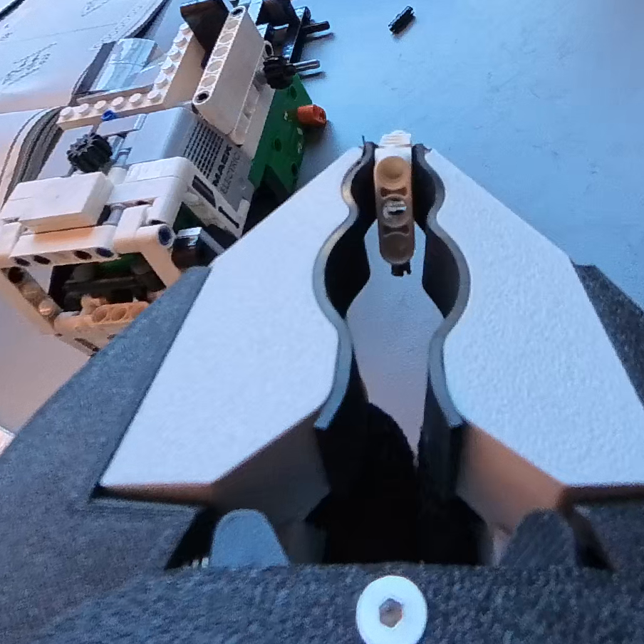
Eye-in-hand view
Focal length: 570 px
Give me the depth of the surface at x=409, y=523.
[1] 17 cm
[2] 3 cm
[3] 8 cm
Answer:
1
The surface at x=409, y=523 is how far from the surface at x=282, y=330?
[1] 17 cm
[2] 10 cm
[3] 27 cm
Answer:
2
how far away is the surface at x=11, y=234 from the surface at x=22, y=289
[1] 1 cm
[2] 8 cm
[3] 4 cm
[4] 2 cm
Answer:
4
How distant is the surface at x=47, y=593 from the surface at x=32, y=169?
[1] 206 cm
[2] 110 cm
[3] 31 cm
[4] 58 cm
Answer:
3
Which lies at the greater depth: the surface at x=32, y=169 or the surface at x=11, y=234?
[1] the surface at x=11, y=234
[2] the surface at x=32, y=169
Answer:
2
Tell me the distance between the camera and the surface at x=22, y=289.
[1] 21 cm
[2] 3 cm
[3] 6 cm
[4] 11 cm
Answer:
1
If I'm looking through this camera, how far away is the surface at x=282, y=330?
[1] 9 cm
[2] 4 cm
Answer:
1
